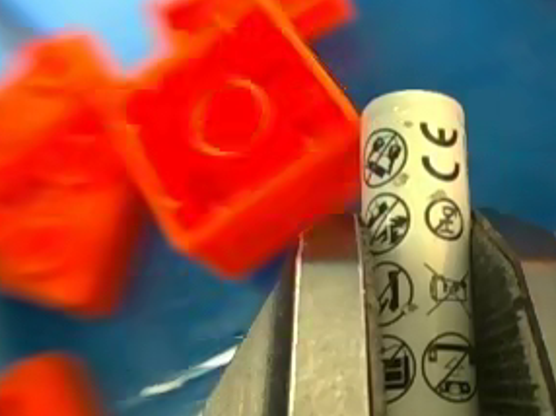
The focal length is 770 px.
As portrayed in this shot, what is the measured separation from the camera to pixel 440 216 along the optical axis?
0.313 feet

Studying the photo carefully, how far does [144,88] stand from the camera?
0.417 ft

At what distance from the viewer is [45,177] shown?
14.0cm

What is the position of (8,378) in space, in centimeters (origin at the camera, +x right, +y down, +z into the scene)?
(-4.7, 2.9, 13.5)

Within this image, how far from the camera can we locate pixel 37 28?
15.1 cm

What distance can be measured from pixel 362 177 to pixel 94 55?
60mm

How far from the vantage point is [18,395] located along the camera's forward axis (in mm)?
132

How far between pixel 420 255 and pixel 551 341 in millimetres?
27

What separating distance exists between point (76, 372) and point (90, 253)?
2.1 centimetres

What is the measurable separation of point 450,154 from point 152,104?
5.2cm

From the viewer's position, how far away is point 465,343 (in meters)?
0.088

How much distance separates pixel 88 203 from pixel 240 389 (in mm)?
77

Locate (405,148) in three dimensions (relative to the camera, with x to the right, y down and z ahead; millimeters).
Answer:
(17, -8, 102)

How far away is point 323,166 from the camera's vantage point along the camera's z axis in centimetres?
11.9

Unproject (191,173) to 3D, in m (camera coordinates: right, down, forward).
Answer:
(-0.014, -0.006, 0.127)

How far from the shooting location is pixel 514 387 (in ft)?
0.230

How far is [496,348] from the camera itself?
0.078m
